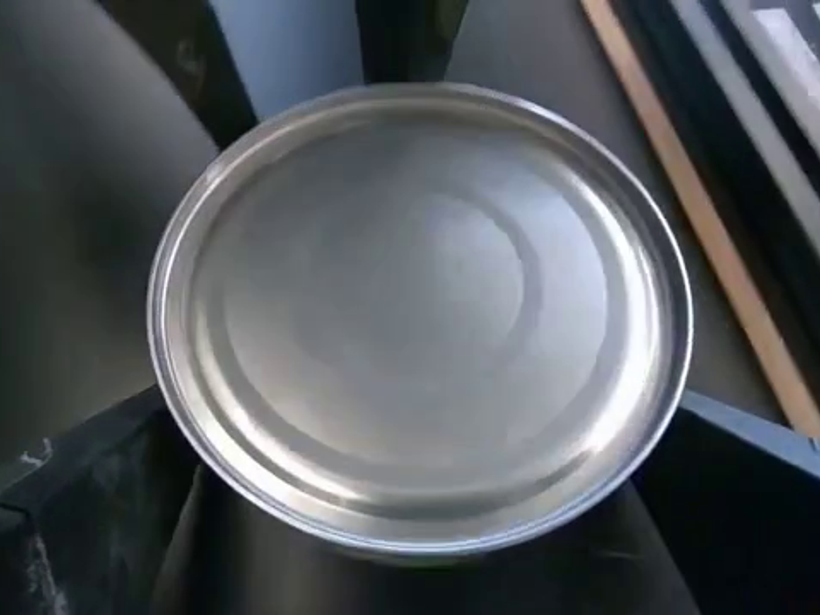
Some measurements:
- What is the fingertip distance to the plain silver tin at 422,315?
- About 26 mm straight-line.
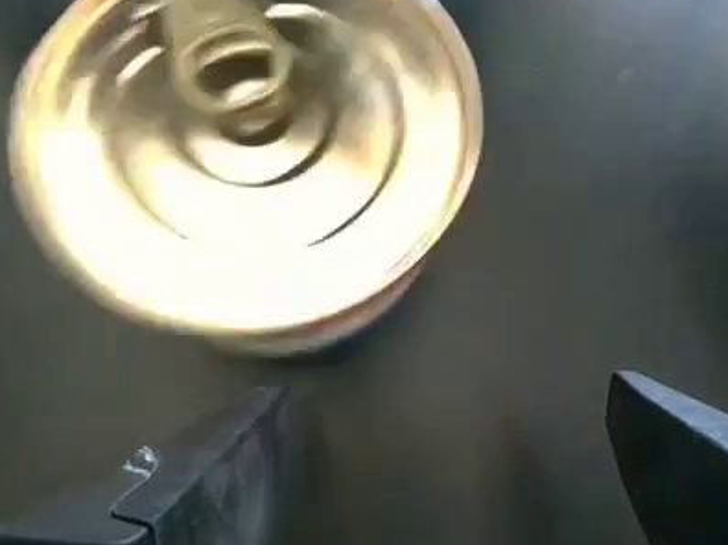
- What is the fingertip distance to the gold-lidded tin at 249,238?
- About 53 mm straight-line.
